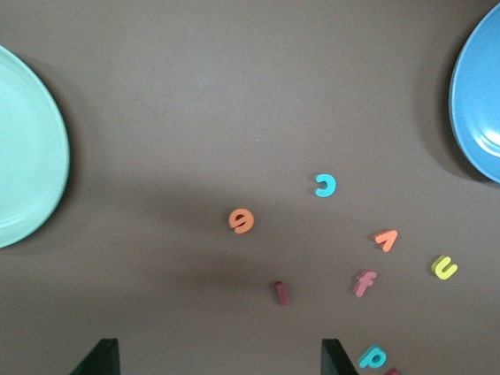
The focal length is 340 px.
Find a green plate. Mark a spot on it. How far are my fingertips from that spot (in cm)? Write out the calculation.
Where the fingertips would meet: pixel (221, 345), depth ≈ 16.4 cm
Green plate: pixel (12, 143), depth ≈ 32.1 cm
Ahead = object depth − fingertip depth = 32.1 − 16.4 = 15.7 cm
Right of the fingertips ≈ -20.7 cm
Down from the fingertips ≈ -13.1 cm
Total distance = √(ahead² + right² + down²) = √(15.7² + (-20.7)² + (-13.1)²) = 29.1 cm
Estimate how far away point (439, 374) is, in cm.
43.5
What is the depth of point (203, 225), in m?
0.363
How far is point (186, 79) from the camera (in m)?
0.331
